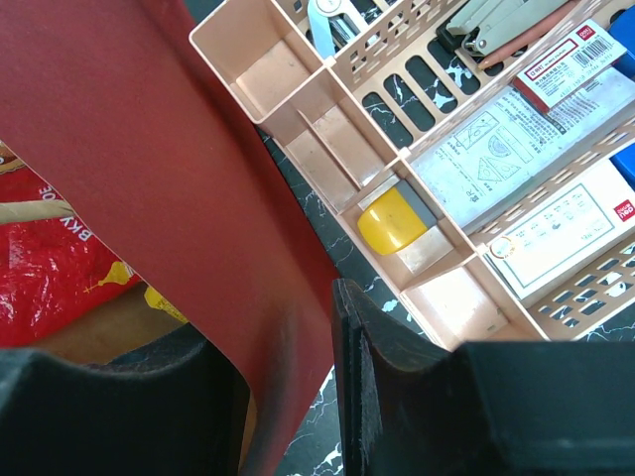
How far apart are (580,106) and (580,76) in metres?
0.02

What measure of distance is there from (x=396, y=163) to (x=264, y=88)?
0.16 m

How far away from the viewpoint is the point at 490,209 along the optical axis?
313mm

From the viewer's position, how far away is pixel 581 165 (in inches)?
10.13

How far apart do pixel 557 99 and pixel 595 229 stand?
0.335 ft

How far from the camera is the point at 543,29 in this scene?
0.992 ft

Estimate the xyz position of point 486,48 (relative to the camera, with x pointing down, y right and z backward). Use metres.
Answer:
(-0.149, 0.130, -0.298)

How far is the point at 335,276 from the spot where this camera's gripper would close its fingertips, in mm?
195

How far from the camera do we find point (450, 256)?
29.9 cm

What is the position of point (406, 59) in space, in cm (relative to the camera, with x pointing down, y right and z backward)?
(-15.6, 7.6, -33.3)

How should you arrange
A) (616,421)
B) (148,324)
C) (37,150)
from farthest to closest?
(148,324) > (37,150) > (616,421)

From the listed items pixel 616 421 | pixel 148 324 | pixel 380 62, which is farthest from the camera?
pixel 380 62

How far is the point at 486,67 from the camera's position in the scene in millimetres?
319

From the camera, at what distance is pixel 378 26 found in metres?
0.26

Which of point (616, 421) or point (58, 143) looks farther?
point (58, 143)

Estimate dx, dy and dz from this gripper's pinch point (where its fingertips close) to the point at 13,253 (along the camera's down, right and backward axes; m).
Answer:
(-0.010, -0.156, -0.058)

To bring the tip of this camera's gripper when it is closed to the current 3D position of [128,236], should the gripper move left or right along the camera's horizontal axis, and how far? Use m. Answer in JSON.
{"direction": "left", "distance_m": 0.037}

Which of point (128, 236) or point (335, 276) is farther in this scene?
point (335, 276)

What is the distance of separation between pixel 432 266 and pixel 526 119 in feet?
0.45

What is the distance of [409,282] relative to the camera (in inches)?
12.29

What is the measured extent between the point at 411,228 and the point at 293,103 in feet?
0.41

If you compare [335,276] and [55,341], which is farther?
[335,276]

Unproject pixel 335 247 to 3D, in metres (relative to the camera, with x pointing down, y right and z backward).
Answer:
(0.005, 0.016, -0.353)

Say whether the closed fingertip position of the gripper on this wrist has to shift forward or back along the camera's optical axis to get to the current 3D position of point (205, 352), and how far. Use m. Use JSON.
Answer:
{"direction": "back", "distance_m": 0.070}

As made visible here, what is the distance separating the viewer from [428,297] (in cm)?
33.8

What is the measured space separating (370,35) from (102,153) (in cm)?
22.1

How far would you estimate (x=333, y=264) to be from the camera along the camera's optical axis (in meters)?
0.35
